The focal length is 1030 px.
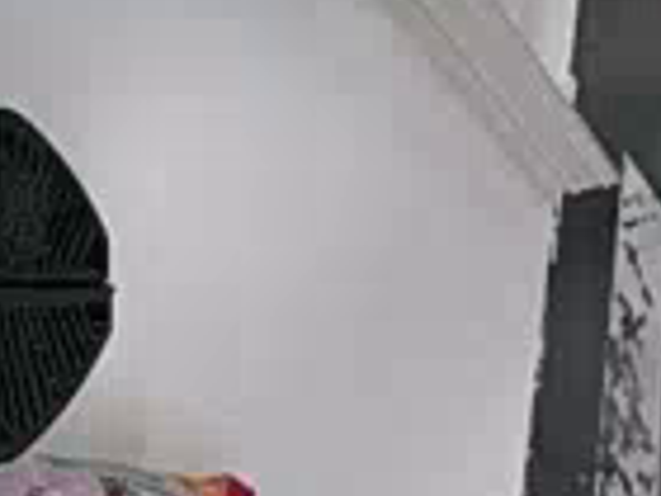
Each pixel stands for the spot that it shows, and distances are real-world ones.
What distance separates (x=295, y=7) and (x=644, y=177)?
2.64m

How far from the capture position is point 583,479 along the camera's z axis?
90.97 inches

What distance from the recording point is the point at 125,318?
347 millimetres

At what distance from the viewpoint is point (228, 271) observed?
0.39m

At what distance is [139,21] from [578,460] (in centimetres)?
211.8

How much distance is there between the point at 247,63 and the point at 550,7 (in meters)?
0.31

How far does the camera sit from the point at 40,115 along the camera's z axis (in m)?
0.33

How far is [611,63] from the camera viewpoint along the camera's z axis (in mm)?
2824

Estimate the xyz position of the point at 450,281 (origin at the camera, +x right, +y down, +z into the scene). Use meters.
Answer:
(0.061, 0.017, 0.511)

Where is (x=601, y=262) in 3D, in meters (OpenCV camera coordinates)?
(0.694, 0.037, 2.566)

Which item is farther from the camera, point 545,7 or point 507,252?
point 545,7

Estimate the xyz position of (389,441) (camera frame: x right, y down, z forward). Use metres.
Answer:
(0.027, 0.086, 0.450)

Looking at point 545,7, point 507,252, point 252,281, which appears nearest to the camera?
point 252,281

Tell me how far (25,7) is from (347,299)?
0.18m

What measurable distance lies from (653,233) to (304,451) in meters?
2.69

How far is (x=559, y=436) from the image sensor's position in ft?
7.38

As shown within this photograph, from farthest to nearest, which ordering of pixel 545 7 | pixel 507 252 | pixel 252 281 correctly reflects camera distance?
pixel 545 7, pixel 507 252, pixel 252 281

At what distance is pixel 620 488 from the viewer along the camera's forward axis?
2.48m

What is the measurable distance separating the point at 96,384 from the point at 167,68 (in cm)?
11.9

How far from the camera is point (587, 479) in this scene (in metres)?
2.34

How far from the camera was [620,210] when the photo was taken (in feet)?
8.98

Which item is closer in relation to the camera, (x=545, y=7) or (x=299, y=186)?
(x=299, y=186)
